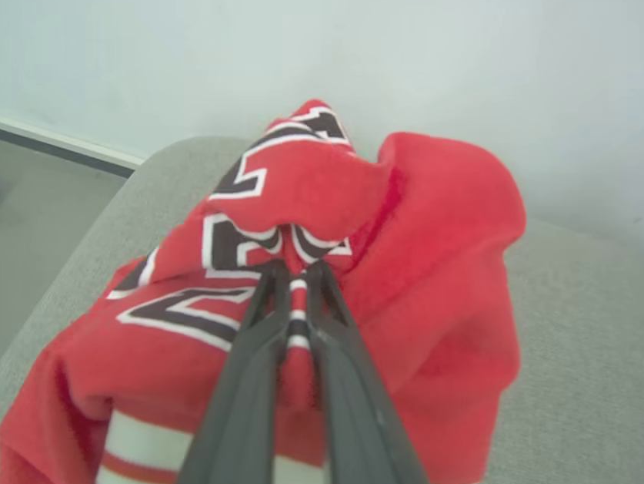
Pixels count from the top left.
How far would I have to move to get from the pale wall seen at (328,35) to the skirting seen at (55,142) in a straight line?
22.1 inches

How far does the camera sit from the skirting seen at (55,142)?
25.0 inches

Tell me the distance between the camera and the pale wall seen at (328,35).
14.6 inches

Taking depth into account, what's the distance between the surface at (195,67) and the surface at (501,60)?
12.9 inches

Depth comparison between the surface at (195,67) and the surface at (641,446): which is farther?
the surface at (195,67)

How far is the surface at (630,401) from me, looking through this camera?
10.4 inches

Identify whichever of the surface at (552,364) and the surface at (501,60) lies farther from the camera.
the surface at (501,60)

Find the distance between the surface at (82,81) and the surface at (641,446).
27.2 inches

